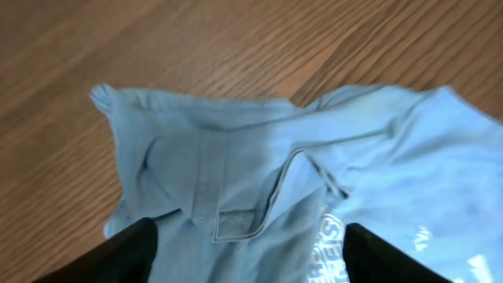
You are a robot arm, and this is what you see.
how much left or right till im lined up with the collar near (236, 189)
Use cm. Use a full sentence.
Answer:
The horizontal offset in the image from the tool tip to the collar near (236, 189) is 1.0 centimeters to the left.
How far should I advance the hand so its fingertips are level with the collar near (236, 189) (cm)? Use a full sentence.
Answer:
The forward offset of the collar near (236, 189) from the gripper's fingertips along the approach axis is 6.2 centimeters.
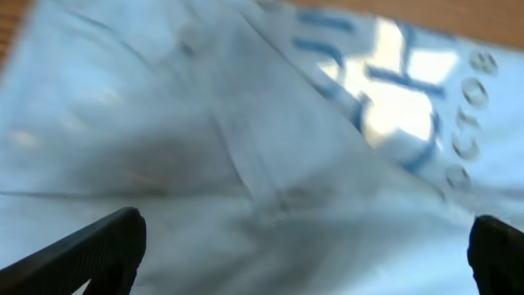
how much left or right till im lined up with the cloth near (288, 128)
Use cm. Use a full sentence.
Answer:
The horizontal offset in the image from the tool tip to the cloth near (288, 128) is 1.2 centimeters to the left.
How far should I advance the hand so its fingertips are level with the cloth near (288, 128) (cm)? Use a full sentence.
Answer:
The forward offset of the cloth near (288, 128) from the gripper's fingertips along the approach axis is 10.6 centimeters.
